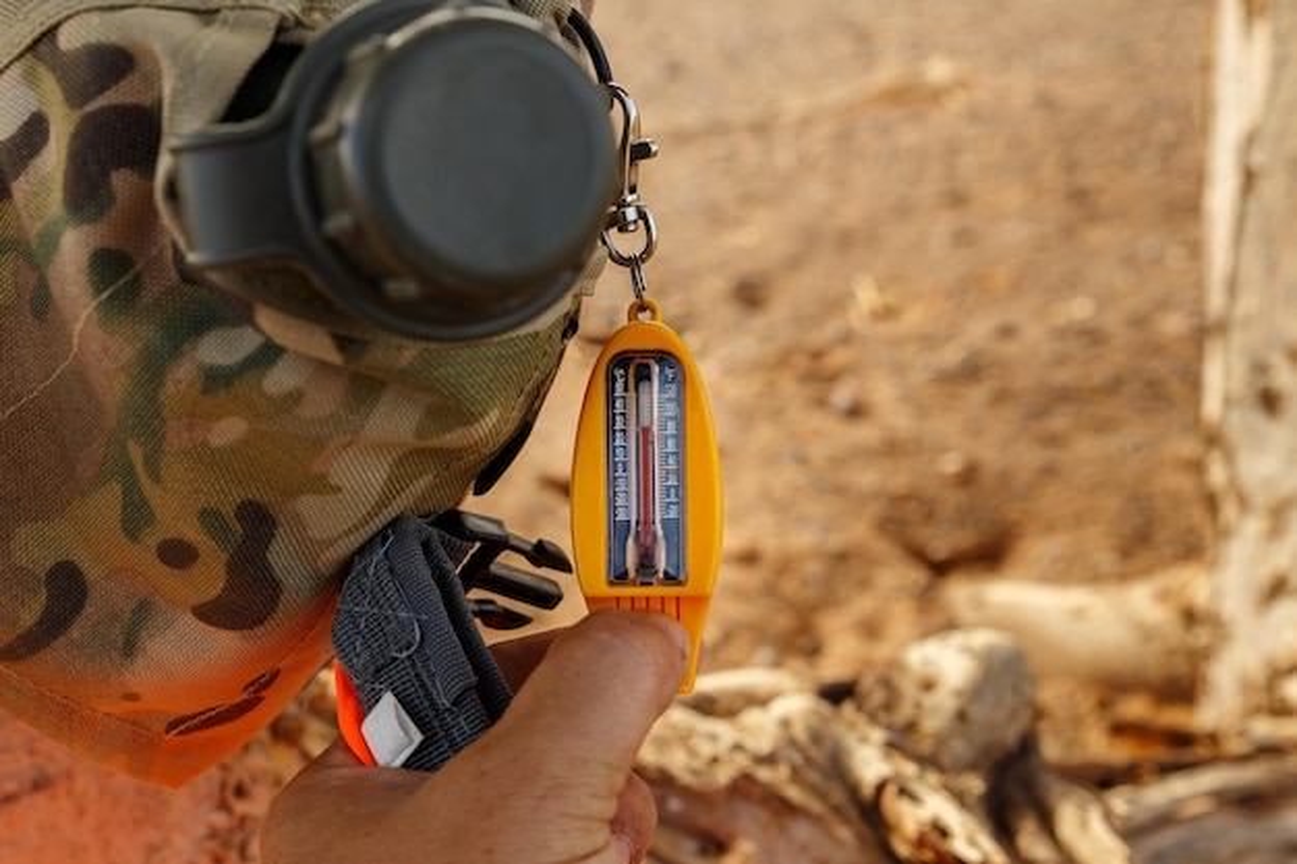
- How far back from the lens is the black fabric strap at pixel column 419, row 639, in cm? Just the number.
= 42.5
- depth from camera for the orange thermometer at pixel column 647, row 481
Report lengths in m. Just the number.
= 0.446
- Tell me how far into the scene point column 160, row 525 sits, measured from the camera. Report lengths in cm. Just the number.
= 43.9
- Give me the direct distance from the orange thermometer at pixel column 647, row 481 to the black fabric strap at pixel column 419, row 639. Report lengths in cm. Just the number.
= 5.8
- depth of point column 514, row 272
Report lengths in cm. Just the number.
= 37.5
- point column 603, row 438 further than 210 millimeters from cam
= yep
